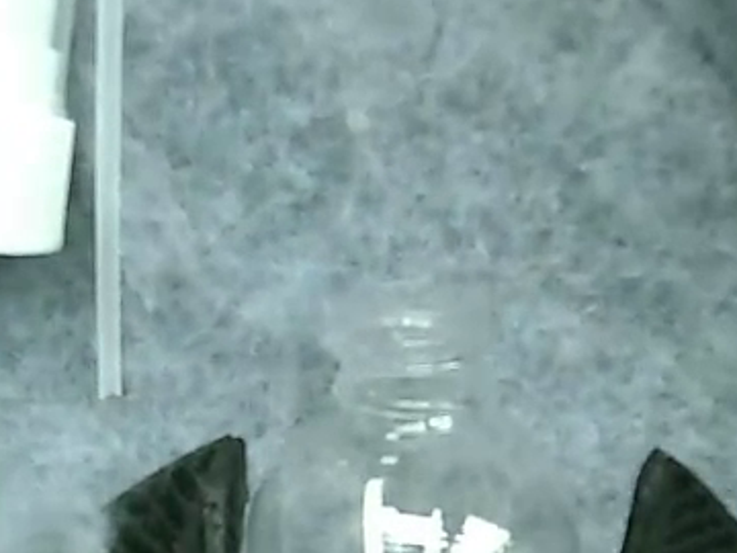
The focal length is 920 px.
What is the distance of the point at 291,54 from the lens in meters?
0.123

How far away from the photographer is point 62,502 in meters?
0.133

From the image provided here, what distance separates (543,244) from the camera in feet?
0.428

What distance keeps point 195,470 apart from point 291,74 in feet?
0.175

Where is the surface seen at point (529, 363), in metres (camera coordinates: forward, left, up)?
(0.133, -0.023, -0.013)

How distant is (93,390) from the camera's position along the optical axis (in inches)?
5.14

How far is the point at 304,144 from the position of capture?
125 millimetres

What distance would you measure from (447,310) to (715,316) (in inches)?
1.50

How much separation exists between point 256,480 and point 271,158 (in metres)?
0.047

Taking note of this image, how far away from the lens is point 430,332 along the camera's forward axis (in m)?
0.132

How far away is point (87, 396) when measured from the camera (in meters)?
0.131

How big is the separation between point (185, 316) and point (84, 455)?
0.085 ft

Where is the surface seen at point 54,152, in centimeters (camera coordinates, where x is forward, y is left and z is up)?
(11.2, 3.9, 1.5)

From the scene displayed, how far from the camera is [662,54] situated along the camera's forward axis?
0.127 m

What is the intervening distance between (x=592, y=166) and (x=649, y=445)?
42 mm

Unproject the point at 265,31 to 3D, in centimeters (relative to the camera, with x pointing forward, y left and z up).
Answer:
(12.3, 1.4, 3.2)

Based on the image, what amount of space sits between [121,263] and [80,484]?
0.111 ft

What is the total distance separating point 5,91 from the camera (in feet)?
0.355
